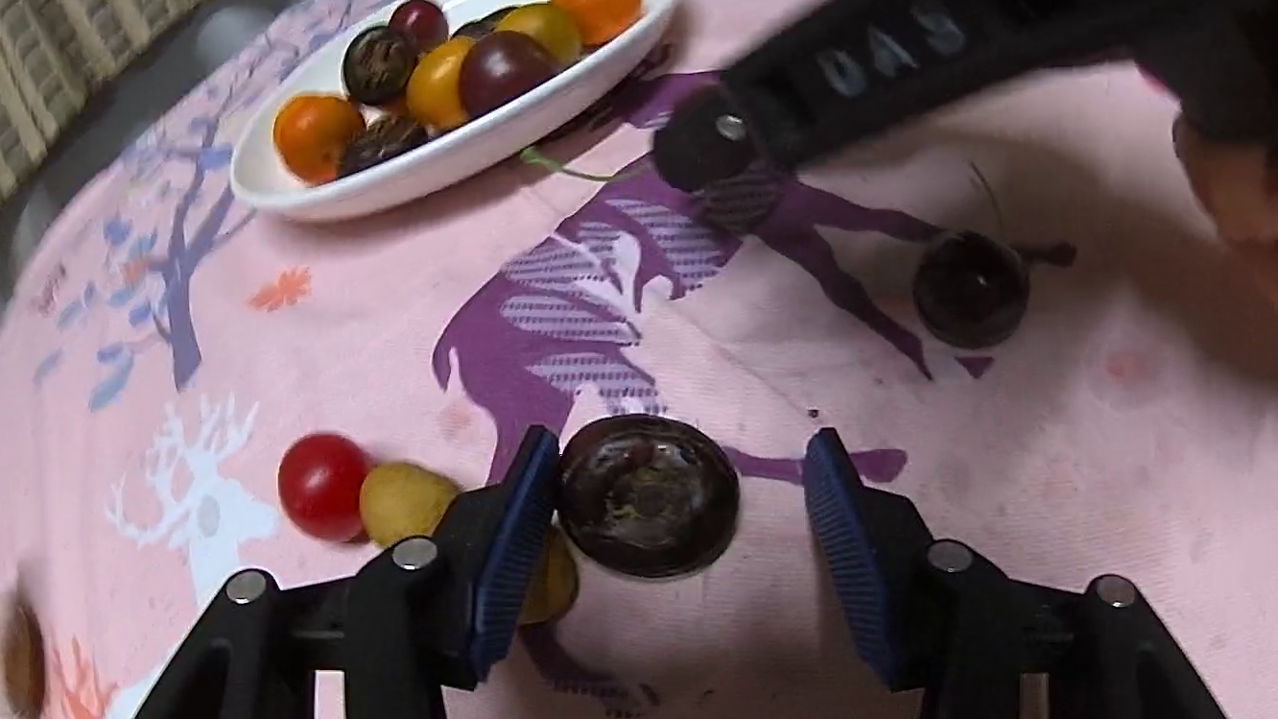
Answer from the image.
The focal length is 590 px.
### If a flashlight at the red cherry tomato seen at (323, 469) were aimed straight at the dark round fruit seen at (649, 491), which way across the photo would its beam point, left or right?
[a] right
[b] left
a

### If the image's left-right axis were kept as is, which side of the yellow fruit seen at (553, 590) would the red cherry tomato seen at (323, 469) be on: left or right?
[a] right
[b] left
b

